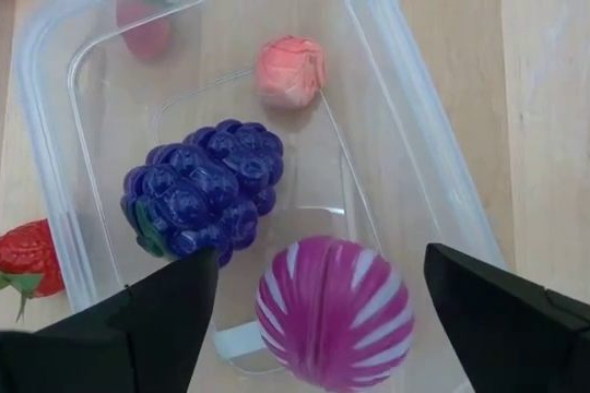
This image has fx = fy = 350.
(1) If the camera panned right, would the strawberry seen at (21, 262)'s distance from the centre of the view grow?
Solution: yes
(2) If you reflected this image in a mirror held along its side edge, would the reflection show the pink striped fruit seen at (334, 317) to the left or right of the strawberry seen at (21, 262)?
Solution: left
